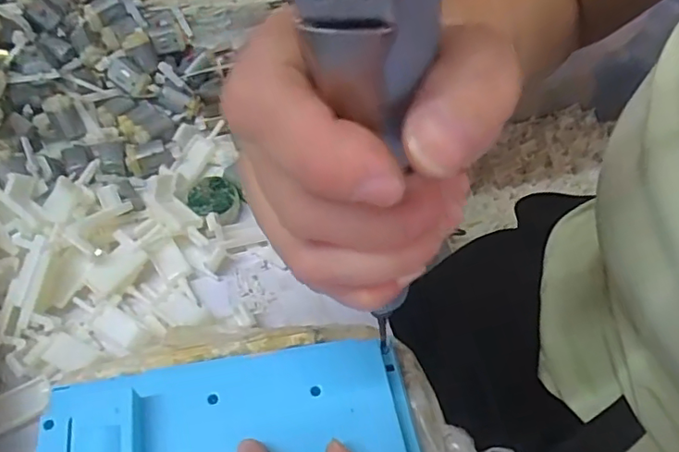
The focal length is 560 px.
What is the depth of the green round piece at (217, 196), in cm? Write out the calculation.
Endpoints: (187, 196), (241, 196)
Physical size ≈ 3.4 cm
Size in pixels = 241 - 187 = 54 px
Depth = focal length × physical size / size in pixels = 560 × 3.4 / 54 = 35.3 cm
